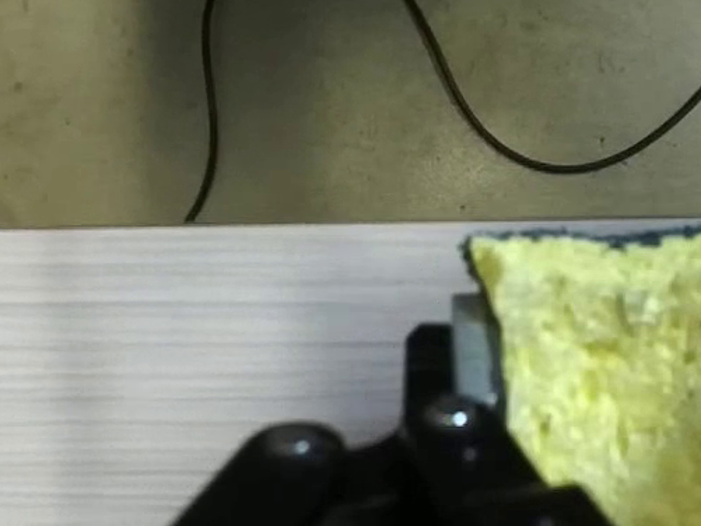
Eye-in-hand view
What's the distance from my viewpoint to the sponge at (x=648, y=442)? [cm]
15.1 cm
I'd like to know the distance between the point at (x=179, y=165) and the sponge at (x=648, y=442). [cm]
104.5 cm
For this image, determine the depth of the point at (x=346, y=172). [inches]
44.7 in
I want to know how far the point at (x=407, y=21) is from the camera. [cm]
111.4 cm
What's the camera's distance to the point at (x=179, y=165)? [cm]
116.1 cm
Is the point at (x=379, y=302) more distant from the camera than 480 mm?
nope
